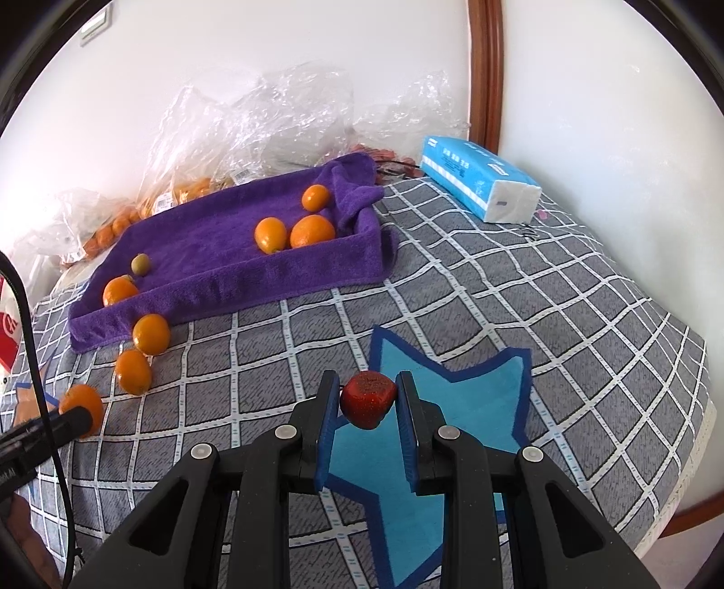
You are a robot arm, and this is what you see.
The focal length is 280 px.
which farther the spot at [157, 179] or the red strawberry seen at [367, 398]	spot at [157, 179]
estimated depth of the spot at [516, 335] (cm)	17
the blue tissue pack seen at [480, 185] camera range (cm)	26
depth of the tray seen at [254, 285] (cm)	20
